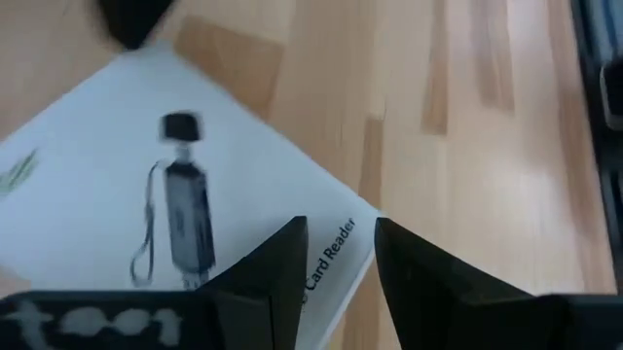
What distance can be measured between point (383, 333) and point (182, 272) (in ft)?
0.243

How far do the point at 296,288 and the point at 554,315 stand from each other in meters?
0.059

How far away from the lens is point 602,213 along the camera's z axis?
0.155 m

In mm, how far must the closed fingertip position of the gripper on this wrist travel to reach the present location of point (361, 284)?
23

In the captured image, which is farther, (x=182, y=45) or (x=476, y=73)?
(x=476, y=73)

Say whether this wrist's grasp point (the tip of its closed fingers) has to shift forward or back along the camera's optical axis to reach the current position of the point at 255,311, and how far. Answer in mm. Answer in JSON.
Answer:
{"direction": "back", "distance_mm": 62}

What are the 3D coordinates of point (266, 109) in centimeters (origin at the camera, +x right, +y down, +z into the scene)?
(-1.9, -2.8, 12.7)

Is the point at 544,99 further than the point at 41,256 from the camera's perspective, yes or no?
Yes

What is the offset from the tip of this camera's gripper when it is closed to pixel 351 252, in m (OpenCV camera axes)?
(0.004, 0.009, 0.009)

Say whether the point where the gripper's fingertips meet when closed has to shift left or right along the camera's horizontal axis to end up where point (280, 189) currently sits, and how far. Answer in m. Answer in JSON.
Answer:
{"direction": "left", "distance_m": 0.022}

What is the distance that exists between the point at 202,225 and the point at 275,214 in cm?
2.6

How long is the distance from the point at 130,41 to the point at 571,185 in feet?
0.679

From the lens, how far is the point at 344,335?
11.1 cm

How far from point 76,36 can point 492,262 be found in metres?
0.187

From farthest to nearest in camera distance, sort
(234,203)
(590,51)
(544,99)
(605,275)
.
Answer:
1. (590,51)
2. (544,99)
3. (605,275)
4. (234,203)

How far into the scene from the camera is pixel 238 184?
11.5 cm

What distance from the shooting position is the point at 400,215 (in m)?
0.129

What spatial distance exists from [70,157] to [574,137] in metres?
0.228

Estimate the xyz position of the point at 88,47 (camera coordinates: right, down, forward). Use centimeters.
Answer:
(-8.4, -4.9, 11.6)

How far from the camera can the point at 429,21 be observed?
0.162 meters

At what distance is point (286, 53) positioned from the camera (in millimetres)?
136

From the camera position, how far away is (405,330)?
0.080 m

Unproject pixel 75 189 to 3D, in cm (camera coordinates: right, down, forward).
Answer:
(-7.8, 0.4, 10.2)

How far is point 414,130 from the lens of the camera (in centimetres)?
14.1

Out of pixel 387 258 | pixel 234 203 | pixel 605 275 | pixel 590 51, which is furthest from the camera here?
pixel 590 51

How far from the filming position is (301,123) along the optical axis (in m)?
0.129
